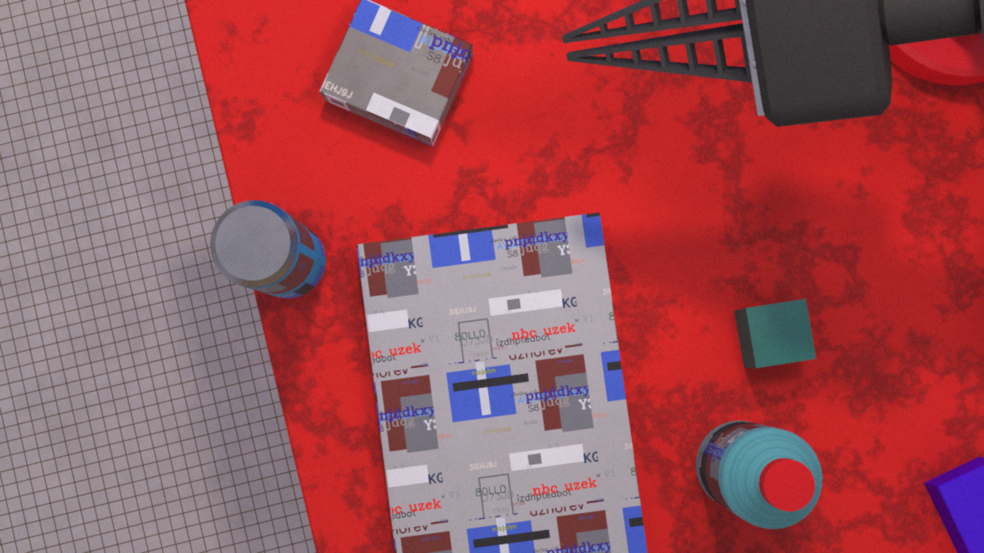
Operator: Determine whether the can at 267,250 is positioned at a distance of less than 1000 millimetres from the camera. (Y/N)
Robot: Y
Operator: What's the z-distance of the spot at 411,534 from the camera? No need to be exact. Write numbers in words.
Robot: eight hundred forty-two millimetres
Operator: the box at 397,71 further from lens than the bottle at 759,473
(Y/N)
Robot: Y
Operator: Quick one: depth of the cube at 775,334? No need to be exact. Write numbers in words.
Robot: eight hundred thirty-two millimetres
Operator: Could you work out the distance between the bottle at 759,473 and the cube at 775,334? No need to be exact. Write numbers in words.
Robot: one hundred twenty-four millimetres
